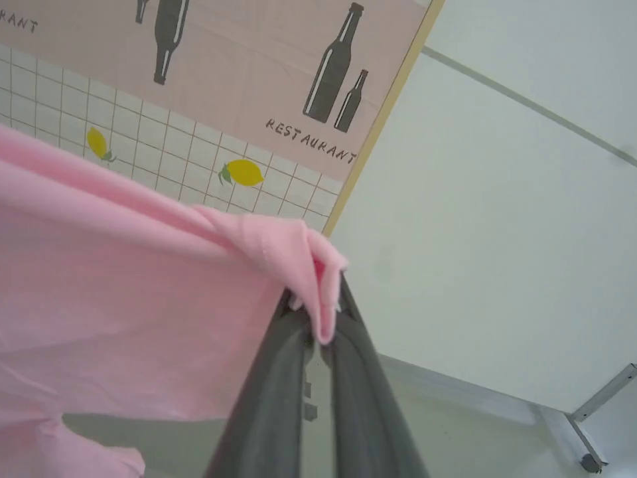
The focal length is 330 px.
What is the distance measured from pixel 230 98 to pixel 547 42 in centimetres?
61.4

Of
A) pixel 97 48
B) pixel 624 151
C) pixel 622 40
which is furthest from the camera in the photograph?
pixel 624 151

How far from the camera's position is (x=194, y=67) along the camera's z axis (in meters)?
0.536

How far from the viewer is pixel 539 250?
0.875 metres

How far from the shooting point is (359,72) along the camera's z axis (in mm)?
549

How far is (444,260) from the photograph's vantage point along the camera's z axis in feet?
2.921

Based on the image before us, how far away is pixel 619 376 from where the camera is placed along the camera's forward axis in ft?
3.549

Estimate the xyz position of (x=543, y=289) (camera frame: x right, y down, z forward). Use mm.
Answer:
(628, 142, 934)

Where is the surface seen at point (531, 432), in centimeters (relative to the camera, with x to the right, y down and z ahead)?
(73.0, 66.5, 113.2)

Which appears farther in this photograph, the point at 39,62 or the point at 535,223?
the point at 535,223

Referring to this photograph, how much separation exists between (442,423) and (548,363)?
395 mm

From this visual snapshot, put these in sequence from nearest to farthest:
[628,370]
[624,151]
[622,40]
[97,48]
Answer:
[97,48]
[622,40]
[624,151]
[628,370]

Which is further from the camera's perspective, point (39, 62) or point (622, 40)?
point (622, 40)

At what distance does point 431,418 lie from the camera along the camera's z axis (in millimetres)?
1039

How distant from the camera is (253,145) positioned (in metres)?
0.594

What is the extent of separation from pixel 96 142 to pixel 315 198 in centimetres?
42.4

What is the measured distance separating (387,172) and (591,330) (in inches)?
32.32

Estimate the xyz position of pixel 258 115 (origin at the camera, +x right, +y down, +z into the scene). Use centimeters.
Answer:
(-10.5, -21.7, 57.3)

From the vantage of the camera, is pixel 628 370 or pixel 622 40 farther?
pixel 628 370

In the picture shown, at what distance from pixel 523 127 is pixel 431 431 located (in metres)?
0.875

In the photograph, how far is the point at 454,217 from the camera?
83.3cm

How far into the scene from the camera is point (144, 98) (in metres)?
0.554

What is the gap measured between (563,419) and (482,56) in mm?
1336
